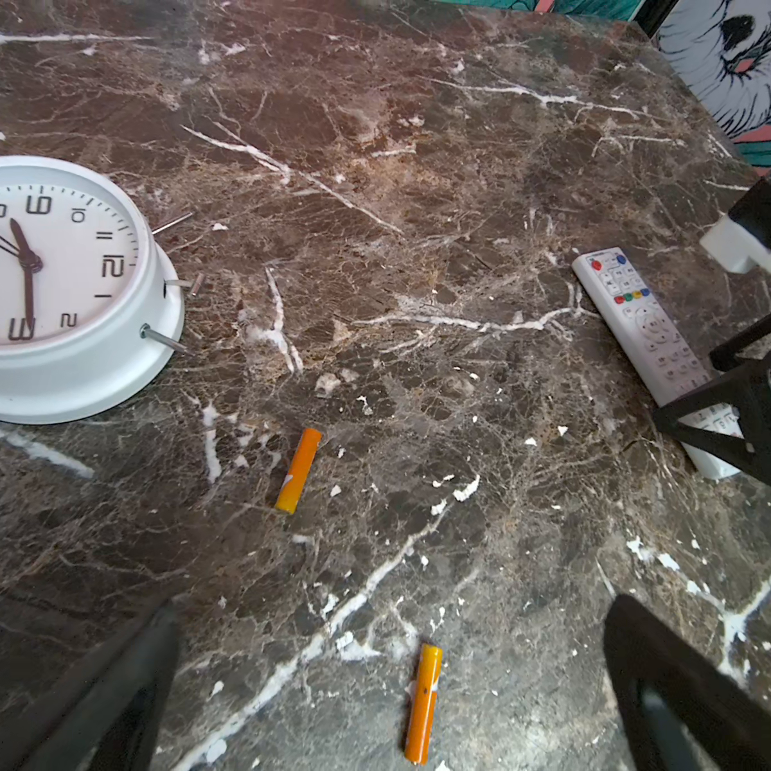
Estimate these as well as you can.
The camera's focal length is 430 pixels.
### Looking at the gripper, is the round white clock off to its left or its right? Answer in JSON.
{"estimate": "left"}

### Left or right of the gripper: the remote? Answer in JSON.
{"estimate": "right"}

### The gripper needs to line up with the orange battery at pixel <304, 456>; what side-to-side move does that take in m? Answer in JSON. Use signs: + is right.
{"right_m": -0.042}

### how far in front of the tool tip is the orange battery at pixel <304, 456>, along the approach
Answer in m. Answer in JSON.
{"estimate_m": 0.126}

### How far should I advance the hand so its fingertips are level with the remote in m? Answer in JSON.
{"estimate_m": 0.248}

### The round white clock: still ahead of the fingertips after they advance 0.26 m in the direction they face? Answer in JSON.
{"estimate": false}

